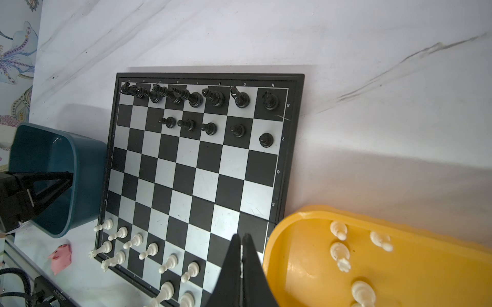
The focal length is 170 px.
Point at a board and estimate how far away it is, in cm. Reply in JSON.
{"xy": [193, 187], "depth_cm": 23.6}
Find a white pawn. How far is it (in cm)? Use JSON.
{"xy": [106, 246], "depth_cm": 29.0}
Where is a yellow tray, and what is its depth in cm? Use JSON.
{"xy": [434, 271], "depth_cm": 15.6}
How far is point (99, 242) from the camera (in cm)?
31.0
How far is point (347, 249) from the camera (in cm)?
17.8
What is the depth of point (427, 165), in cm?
16.3
